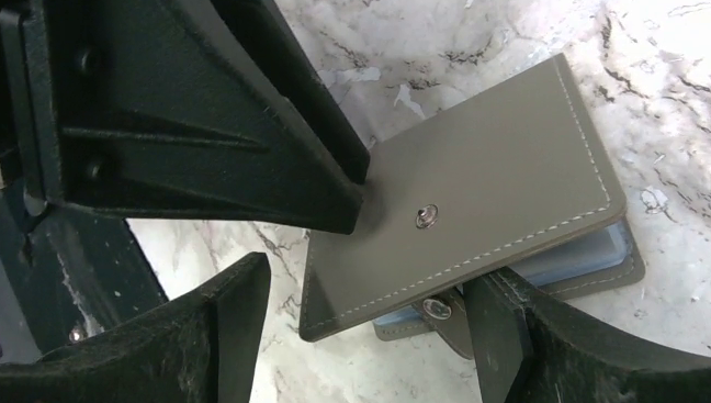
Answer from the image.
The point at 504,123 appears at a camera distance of 5.6 in.
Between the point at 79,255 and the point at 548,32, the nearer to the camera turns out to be the point at 548,32.
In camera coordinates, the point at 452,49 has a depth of 7.3 in.
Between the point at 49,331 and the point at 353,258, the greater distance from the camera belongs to the point at 49,331.
